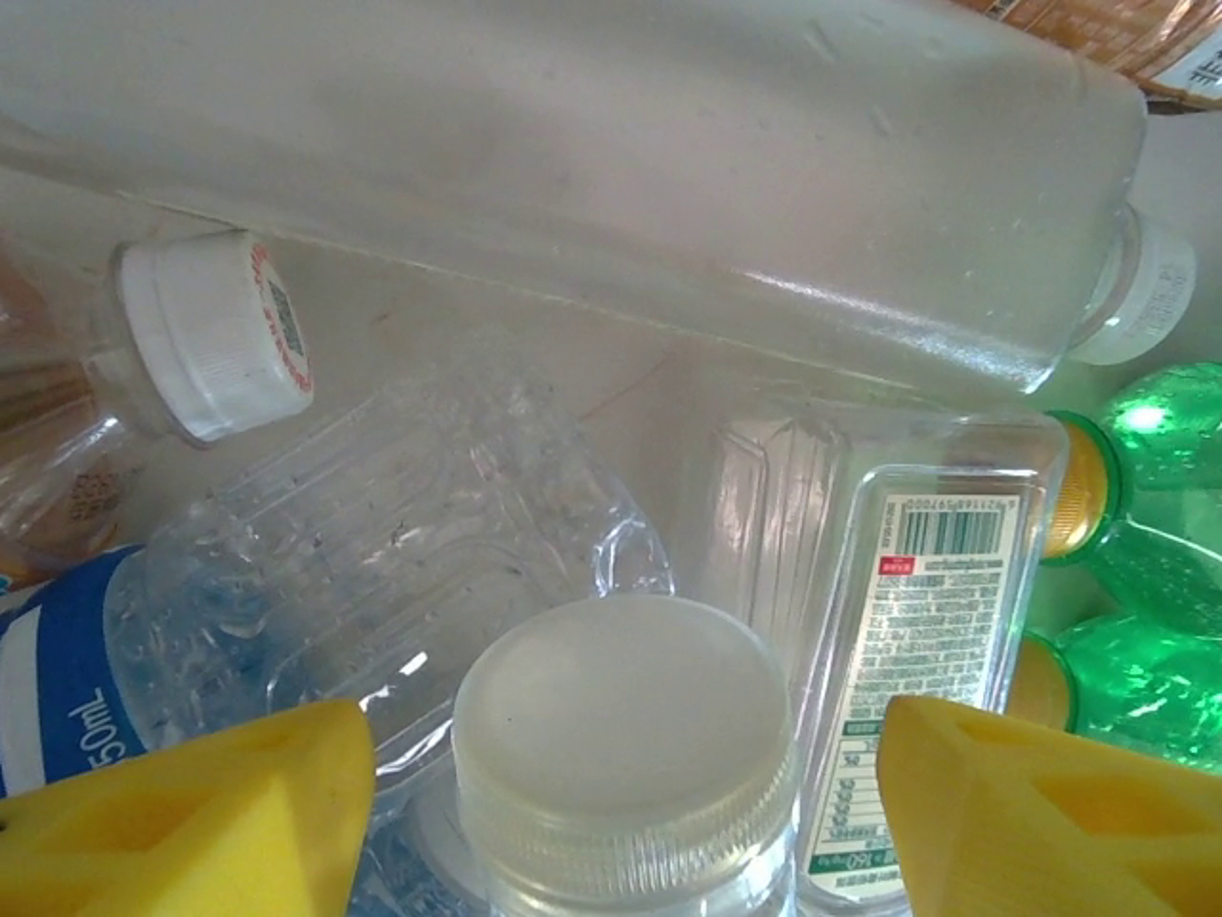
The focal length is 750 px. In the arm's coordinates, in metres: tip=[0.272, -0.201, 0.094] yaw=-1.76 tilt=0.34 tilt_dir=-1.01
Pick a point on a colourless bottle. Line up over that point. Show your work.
Colourless bottle: at (625, 765)
Where the gripper would land: (624, 736)
Error right in the image ≈ -0.003 m
Error up in the image ≈ 0.004 m
Image right, in the arm's axes = (cos(yaw), sin(yaw)) = (cos(-1.76), sin(-1.76)) = (-0.188, -0.982)
Image up, in the arm's axes = (-sin(yaw), cos(yaw)) = (0.982, -0.188)
Move = error right × image right + error up × image up = -0.003 × (-0.188, -0.982) + 0.004 × (0.982, -0.188) = (0.004, 0.002) m
Target = tip + move = (0.272, -0.201) + (0.004, 0.002) = (0.276, -0.199) m
Distance to move = √(0.004² + 0.002²) = 0.004 m
Lined up already (within 0.02 m)? 0.004 < 0.02, so yes
